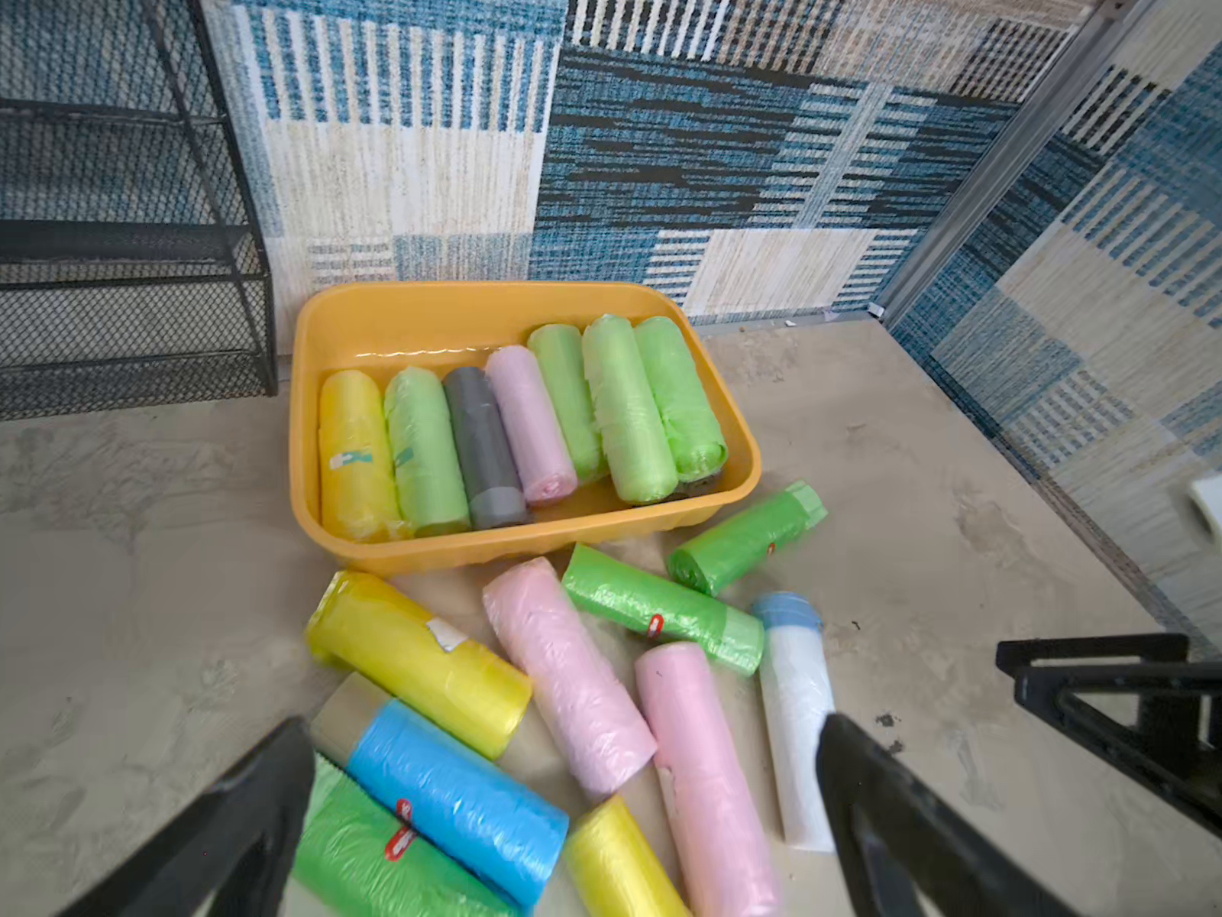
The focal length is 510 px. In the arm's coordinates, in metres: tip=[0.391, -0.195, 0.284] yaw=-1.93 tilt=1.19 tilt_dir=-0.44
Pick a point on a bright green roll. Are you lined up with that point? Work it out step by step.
Bright green roll: pixel (421, 434)
Where the gripper would land if lowered vertically: (478, 850)
Offset right in the picture ≈ -0.071 m
Offset up in the picture ≈ 0.232 m
Picture right, in the arm's axes = (cos(yaw), sin(yaw)) = (cos(-1.93), sin(-1.93)) = (-0.352, -0.936)
Picture up, in the arm's axes = (-sin(yaw), cos(yaw)) = (0.936, -0.352)
Move = offset right * picture right + offset up * picture up = -0.071 * (-0.352, -0.936) + 0.232 * (0.936, -0.352) = (0.242, -0.015) m
New position = tip + move = (0.391, -0.195) + (0.242, -0.015) = (0.633, -0.210) m
Length of the move = sqrt(0.242^2 + (-0.015)^2) = 0.242 m
Lined up (within 0.02 m)? 0.242 >= 0.02, so no
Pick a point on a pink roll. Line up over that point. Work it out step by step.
Pink roll: pixel (722, 842)
Where the gripper would land if lowered vertically: (478, 850)
Offset right in the picture ≈ 0.131 m
Offset up in the picture ≈ 0.004 m
Picture right, in the arm's axes = (cos(yaw), sin(yaw)) = (cos(-1.93), sin(-1.93)) = (-0.352, -0.936)
Picture up, in the arm's axes = (-sin(yaw), cos(yaw)) = (0.936, -0.352)
Move = offset right * picture right + offset up * picture up = 0.131 * (-0.352, -0.936) + 0.004 * (0.936, -0.352) = (-0.042, -0.124) m
New position = tip + move = (0.391, -0.195) + (-0.042, -0.124) = (0.349, -0.319) m
Length of the move = sqrt((-0.042)^2 + (-0.124)^2) = 0.131 m
Lined up to begin with (within 0.02 m)? 0.131 >= 0.02, so no
